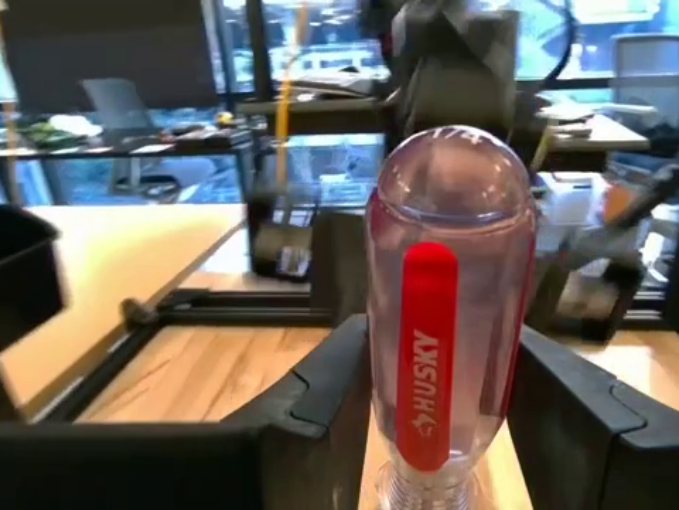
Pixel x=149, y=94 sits 3.1 m from the camera.
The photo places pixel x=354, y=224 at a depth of 0.2 m.
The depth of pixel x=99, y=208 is 1.4 m.
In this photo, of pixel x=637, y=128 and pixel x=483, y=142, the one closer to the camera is pixel x=483, y=142.
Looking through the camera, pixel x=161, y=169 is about 3.1 m away.
